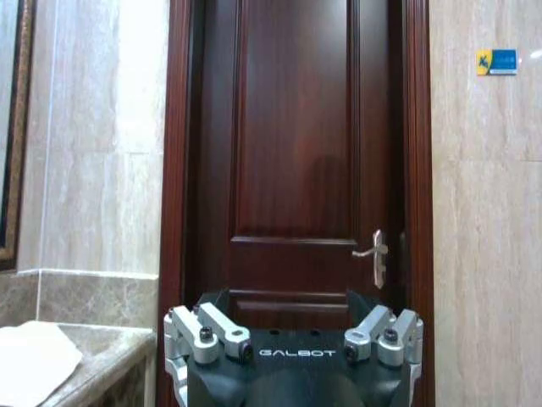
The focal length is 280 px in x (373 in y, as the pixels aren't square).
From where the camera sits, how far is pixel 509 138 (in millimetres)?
863

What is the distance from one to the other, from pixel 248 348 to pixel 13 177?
954mm

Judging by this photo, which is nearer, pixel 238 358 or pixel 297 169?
pixel 238 358

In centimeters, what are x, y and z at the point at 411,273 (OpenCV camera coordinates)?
(40.9, 15.0, 82.3)

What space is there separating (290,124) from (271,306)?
0.48 metres

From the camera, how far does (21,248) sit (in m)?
0.81

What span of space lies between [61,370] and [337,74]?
0.99 metres

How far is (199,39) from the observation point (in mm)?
957

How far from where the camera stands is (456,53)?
2.908 feet

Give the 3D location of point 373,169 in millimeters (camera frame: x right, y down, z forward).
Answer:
(344, -97, 960)

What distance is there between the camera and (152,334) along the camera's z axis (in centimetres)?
83.2

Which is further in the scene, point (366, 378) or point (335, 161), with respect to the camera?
point (335, 161)

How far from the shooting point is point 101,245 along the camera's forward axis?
34.42 inches

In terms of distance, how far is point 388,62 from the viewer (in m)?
0.98

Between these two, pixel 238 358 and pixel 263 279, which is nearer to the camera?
pixel 238 358

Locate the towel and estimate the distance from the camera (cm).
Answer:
(30,359), 55.3 cm

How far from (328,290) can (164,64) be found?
2.579ft

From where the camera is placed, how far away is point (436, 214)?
33.59 inches

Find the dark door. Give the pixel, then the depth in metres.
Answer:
(295, 152), 0.972 metres
